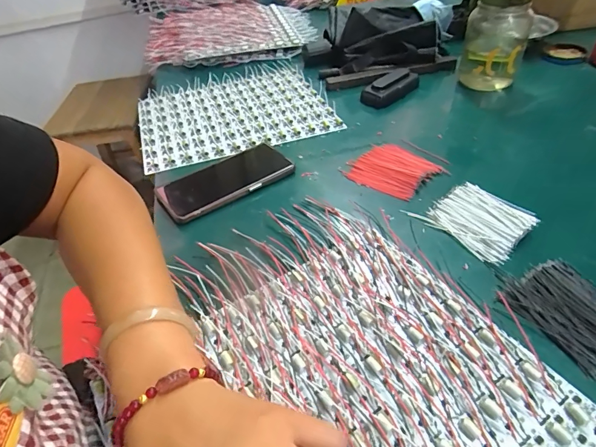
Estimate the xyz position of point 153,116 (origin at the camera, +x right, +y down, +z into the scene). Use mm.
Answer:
(-235, -174, 622)

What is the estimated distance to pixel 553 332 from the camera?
0.304 m

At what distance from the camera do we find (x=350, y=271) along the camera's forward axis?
35.9 cm

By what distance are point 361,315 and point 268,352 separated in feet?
0.272

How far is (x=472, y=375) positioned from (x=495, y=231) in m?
0.157

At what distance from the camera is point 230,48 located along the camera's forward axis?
763mm

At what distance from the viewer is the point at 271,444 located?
0.182m

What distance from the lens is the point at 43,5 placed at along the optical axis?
1.179m

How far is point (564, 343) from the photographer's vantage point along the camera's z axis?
29.7cm

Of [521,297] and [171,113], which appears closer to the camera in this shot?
[521,297]

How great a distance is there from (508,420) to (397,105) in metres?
0.474

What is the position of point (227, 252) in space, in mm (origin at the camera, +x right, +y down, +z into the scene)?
(-71, 29, 382)

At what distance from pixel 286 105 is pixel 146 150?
227mm

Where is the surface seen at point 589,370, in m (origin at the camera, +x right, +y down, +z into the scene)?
(0.215, 0.109, 0.282)

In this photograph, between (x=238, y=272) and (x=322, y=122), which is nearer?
(x=238, y=272)

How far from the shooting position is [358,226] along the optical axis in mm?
405

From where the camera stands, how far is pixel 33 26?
4.044ft

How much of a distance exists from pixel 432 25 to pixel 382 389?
2.014 feet

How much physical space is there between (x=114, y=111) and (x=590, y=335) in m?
1.277

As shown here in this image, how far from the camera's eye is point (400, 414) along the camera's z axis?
0.877ft

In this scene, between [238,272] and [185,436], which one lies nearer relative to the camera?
[185,436]

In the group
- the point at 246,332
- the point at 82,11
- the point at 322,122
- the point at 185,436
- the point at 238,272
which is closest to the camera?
the point at 185,436

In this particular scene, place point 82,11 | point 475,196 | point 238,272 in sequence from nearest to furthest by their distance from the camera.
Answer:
point 238,272 < point 475,196 < point 82,11
